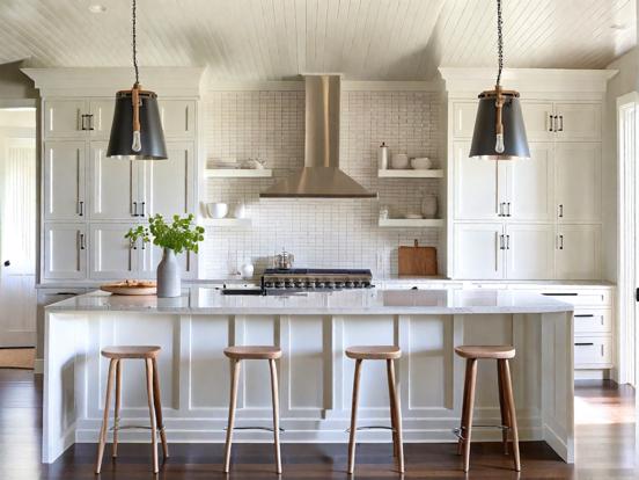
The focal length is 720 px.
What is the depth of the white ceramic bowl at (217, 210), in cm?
690.2
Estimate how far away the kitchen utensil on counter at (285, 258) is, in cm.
712.1
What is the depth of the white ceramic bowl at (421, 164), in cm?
695.3
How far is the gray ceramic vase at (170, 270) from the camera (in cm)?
443.8
